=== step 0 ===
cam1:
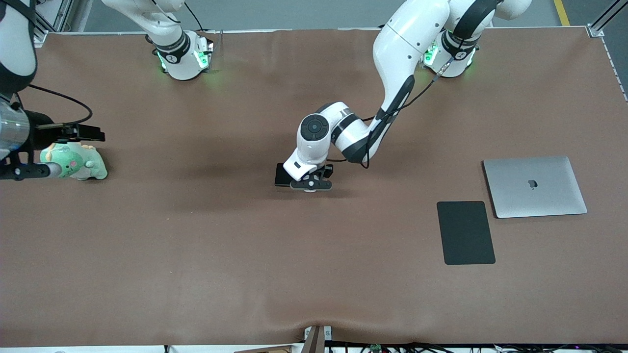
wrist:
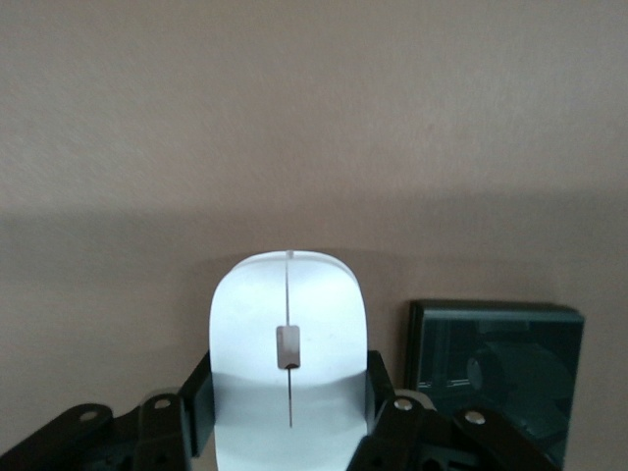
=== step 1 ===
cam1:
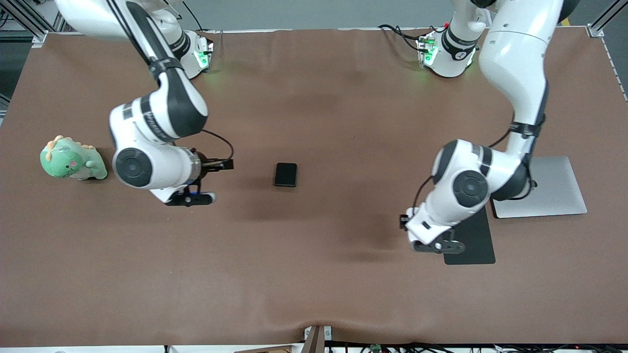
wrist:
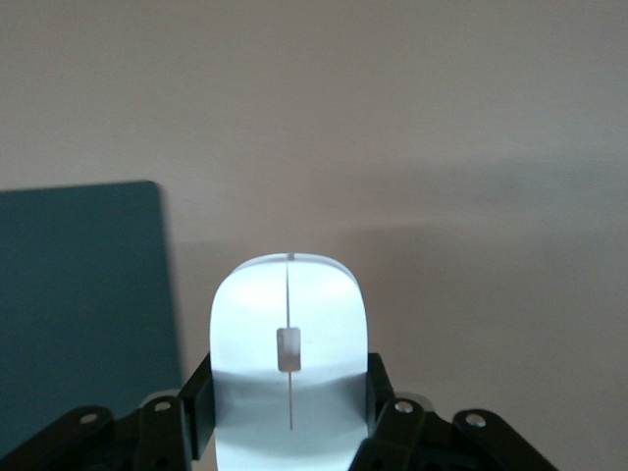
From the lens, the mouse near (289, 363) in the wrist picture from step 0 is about 0.141 m away.
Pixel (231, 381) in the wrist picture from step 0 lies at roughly 0.141 m from the camera.
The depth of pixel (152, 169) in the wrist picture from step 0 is 0.152 m.
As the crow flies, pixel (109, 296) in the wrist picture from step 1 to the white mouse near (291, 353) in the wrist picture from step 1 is 0.196 m.
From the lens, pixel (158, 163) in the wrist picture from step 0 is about 0.152 m away.
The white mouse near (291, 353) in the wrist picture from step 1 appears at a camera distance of 0.138 m.
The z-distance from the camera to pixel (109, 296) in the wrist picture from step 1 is 0.274 m.
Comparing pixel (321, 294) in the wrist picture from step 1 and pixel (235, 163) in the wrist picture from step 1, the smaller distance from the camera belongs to pixel (321, 294) in the wrist picture from step 1.
